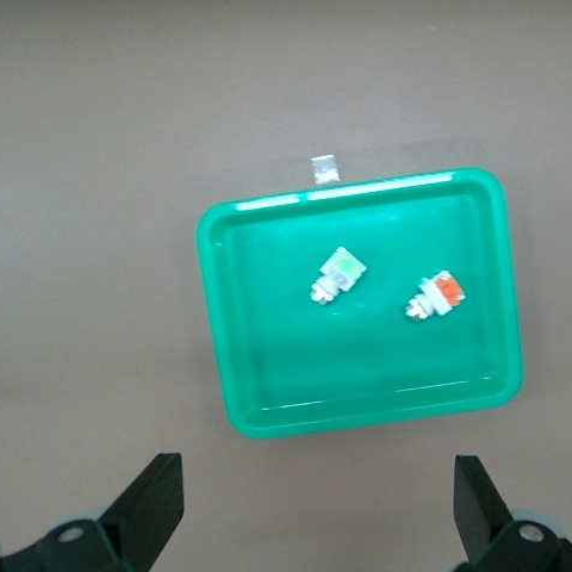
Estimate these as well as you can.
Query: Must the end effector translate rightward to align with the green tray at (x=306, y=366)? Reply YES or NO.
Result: NO
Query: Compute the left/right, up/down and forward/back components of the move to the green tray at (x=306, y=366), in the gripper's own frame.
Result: left 1.6 inches, down 2.3 inches and forward 14.5 inches
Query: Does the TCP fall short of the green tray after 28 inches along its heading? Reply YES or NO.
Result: NO
